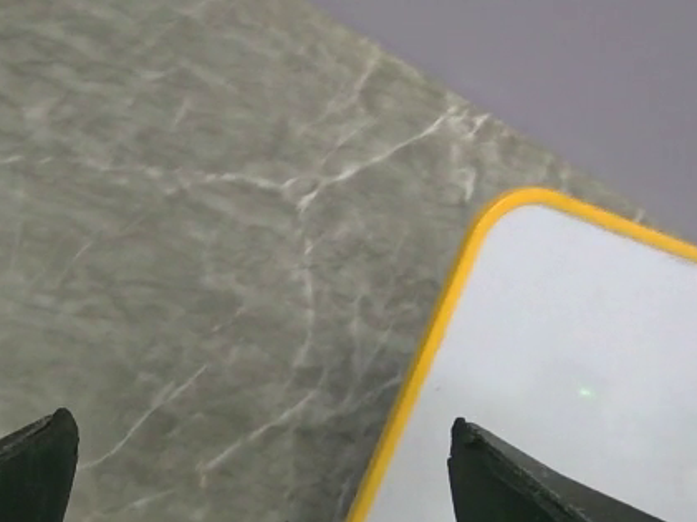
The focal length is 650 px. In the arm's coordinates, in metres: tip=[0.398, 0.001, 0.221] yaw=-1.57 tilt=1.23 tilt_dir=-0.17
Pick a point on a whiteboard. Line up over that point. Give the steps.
Whiteboard: pixel (639, 360)
Spot straight below the gripper: (101, 499)
Error right in the picture ≈ 0.197 m
Error up in the picture ≈ 0.057 m
Picture right, in the arm's axes = (cos(yaw), sin(yaw)) = (cos(-1.57), sin(-1.57)) = (0.001, -1.000)
Picture up, in the arm's axes = (-sin(yaw), cos(yaw)) = (1.000, 0.001)
Move = error right × picture right + error up × picture up = 0.197 × (0.001, -1.000) + 0.057 × (1.000, 0.001) = (0.057, -0.197) m
Target = tip + move = (0.398, 0.001) + (0.057, -0.197) = (0.455, -0.196) m
Distance to move = √(0.057² + (-0.197)²) = 0.205 m
Lined up already (within 0.02 m)? 0.205 ≥ 0.02, so no
